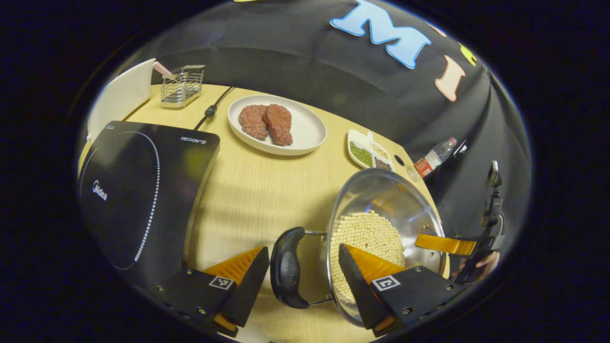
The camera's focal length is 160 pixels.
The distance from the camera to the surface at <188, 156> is 12.8 cm.
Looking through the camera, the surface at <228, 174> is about 19.3 cm away.
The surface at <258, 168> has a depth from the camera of 22.2 cm.
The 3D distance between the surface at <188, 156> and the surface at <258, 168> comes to 11.0 cm.
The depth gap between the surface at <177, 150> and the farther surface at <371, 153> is 26.1 cm.
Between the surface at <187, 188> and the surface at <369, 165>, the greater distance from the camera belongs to the surface at <369, 165>.
